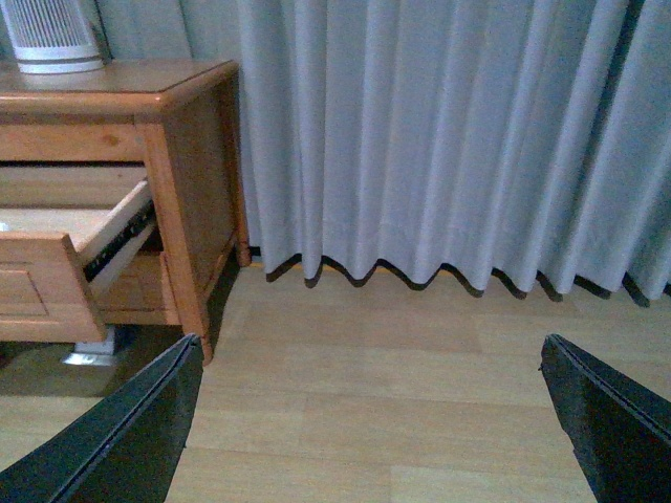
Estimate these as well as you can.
Question: Report the depth value at the point at (x=497, y=84). I need it in m.
Answer: 0.752 m

Question: For this image, determine the depth of the point at (x=436, y=192). I need it in m.
Answer: 0.867 m

Question: Okay, the point at (x=607, y=415) versus the point at (x=482, y=92): which one's closer to the camera?
Answer: the point at (x=607, y=415)

Question: How far away from the viewer does the point at (x=583, y=458) sit, in m?
Answer: 0.086 m

Question: The point at (x=417, y=74) or the point at (x=86, y=318), which one's closer?
Answer: the point at (x=86, y=318)

Question: The point at (x=607, y=415) from the point at (x=482, y=92), distance, in m?
Answer: 0.793 m

